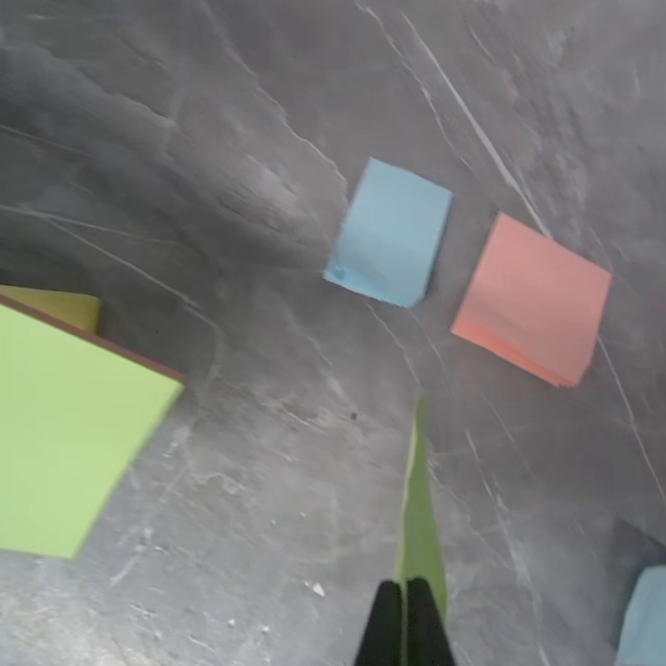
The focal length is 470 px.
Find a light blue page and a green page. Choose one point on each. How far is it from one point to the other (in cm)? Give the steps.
Light blue page: at (381, 261), depth ≈ 25.1 cm
Green page: at (7, 480), depth ≈ 12.1 cm
Offset across the image ≈ 12.0 cm
Depth offset = 25.1 - 12.1 = 13.0 cm
Total distance = √(offset across the image² + depth offset²) = √(12.0² + 13.0²) = 17.7 cm
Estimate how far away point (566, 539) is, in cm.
24.8
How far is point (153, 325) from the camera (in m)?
0.24
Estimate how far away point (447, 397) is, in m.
0.25
